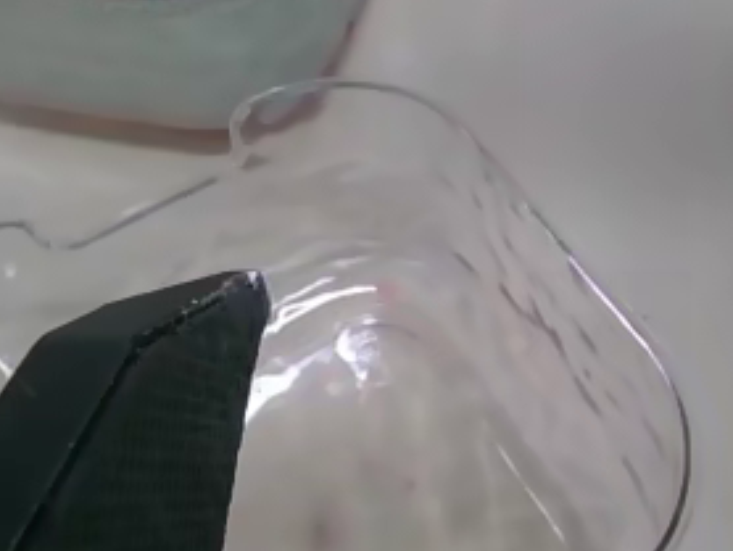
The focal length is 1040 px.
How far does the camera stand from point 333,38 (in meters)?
0.349

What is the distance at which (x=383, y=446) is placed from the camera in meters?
0.288

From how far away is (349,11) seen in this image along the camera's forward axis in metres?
0.355

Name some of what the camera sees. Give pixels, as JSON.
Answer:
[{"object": "basin", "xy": [130, 59]}]

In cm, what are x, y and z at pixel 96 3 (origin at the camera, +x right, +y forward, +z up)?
(-7.5, 30.4, 7.7)

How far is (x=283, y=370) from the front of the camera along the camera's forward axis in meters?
0.303

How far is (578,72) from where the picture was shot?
35.9 cm

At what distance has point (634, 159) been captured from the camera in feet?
1.096

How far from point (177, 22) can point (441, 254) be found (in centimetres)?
10.2

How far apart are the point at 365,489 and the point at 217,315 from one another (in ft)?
0.650

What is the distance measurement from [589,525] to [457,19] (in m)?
0.196

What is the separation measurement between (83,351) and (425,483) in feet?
0.695

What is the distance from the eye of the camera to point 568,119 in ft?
1.138

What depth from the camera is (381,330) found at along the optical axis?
1.009 ft

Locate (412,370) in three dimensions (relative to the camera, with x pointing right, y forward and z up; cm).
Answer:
(1.4, 29.9, -2.7)
